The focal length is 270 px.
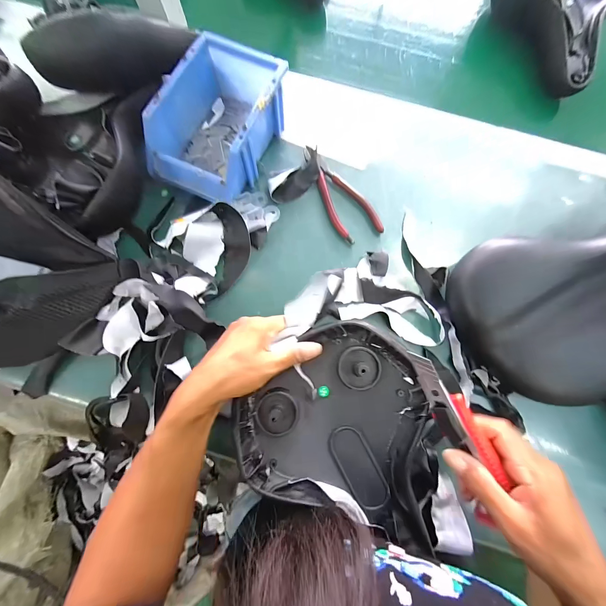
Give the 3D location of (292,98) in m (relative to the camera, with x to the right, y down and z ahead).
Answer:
(-0.015, -0.309, 0.414)

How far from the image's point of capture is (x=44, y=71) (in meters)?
0.311

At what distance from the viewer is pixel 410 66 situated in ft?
1.459

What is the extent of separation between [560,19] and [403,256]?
42.7 cm

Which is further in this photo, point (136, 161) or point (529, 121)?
point (529, 121)

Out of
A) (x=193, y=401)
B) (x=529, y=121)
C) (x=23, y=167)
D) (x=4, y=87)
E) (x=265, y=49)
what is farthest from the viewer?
(x=265, y=49)

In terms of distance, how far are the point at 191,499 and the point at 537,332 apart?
1.256 feet

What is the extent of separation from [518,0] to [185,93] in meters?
0.529

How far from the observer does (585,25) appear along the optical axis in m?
0.413

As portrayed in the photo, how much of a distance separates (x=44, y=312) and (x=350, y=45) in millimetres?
579

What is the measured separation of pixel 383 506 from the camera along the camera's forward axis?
0.821ft

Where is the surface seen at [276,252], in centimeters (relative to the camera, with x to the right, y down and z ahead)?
(-3.4, -6.5, 35.6)

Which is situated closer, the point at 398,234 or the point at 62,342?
the point at 62,342

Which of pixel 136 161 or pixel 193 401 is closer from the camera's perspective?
pixel 193 401

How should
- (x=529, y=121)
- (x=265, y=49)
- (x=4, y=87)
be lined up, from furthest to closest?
(x=265, y=49)
(x=529, y=121)
(x=4, y=87)

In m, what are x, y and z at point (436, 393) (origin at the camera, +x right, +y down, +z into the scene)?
(0.108, 0.073, 0.220)

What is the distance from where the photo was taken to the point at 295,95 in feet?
1.356

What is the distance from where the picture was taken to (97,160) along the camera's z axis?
0.987ft

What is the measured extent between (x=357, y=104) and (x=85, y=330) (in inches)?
19.17

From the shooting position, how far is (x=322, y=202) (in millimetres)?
371

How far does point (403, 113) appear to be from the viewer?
432 millimetres

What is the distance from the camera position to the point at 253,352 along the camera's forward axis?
9.71 inches

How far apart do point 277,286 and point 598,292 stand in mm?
328
